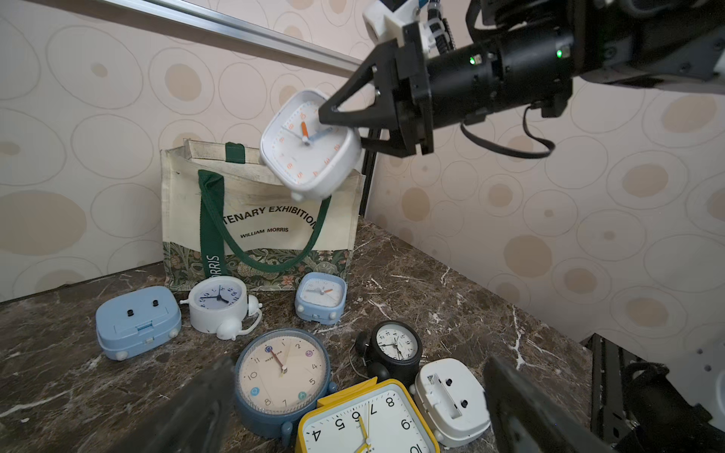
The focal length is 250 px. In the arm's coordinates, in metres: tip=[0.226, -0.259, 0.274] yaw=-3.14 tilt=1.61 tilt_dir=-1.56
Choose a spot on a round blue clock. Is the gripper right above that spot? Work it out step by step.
Round blue clock: pixel (283, 364)
Spot straight below the gripper: below the picture
Error right in the picture ~ -0.063 m
Error up in the picture ~ 0.178 m
Picture right, in the arm's axes = (cos(yaw), sin(yaw)) = (cos(-3.14), sin(-3.14)) = (-1.000, -0.002)
Picture up, in the arm's axes = (-sin(yaw), cos(yaw)) = (0.002, -1.000)
Move = error right * picture right + error up * picture up = -0.063 * (-1.000, -0.002) + 0.178 * (0.002, -1.000) = (0.063, -0.178) m
Goal = tip + move = (0.226, -0.259) + (0.063, -0.178) = (0.289, -0.437) m
Distance to move = sqrt(0.063**2 + (-0.178)**2) = 0.189 m
Lined up (within 0.02 m)? 0.189 >= 0.02, so no
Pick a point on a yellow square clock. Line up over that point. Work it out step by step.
Yellow square clock: pixel (368, 417)
Spot straight below the gripper: below the picture
Error right in the picture ~ 0.055 m
Error up in the picture ~ 0.126 m
Picture right, in the arm's axes = (cos(yaw), sin(yaw)) = (cos(-3.14), sin(-3.14)) = (-1.000, -0.002)
Picture up, in the arm's axes = (-sin(yaw), cos(yaw)) = (0.002, -1.000)
Move = error right * picture right + error up * picture up = 0.055 * (-1.000, -0.002) + 0.126 * (0.002, -1.000) = (-0.055, -0.126) m
Goal = tip + move = (0.226, -0.259) + (-0.055, -0.126) = (0.171, -0.385) m
Distance to move = sqrt((-0.055)**2 + (-0.126)**2) = 0.137 m
Already lined up (within 0.02 m)? 0.137 >= 0.02, so no
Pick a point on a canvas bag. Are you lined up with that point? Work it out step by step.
Canvas bag: pixel (238, 230)
Spot straight below the gripper: below the picture
Error right in the picture ~ -0.178 m
Error up in the picture ~ 0.307 m
Picture right, in the arm's axes = (cos(yaw), sin(yaw)) = (cos(-3.14), sin(-3.14)) = (-1.000, -0.002)
Picture up, in the arm's axes = (-sin(yaw), cos(yaw)) = (0.002, -1.000)
Move = error right * picture right + error up * picture up = -0.178 * (-1.000, -0.002) + 0.307 * (0.002, -1.000) = (0.179, -0.307) m
Goal = tip + move = (0.226, -0.259) + (0.179, -0.307) = (0.405, -0.566) m
Distance to move = sqrt(0.179**2 + (-0.307)**2) = 0.355 m
Lined up (within 0.02 m)? 0.355 >= 0.02, so no
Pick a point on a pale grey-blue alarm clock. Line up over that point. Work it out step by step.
Pale grey-blue alarm clock: pixel (321, 296)
Spot straight below the gripper: below the picture
Error right in the picture ~ -0.029 m
Error up in the picture ~ 0.314 m
Picture right, in the arm's axes = (cos(yaw), sin(yaw)) = (cos(-3.14), sin(-3.14)) = (-1.000, -0.002)
Picture up, in the arm's axes = (-sin(yaw), cos(yaw)) = (0.002, -1.000)
Move = error right * picture right + error up * picture up = -0.029 * (-1.000, -0.002) + 0.314 * (0.002, -1.000) = (0.030, -0.314) m
Goal = tip + move = (0.226, -0.259) + (0.030, -0.314) = (0.256, -0.573) m
Distance to move = sqrt(0.030**2 + (-0.314)**2) = 0.315 m
Already lined up (within 0.02 m)? 0.315 >= 0.02, so no
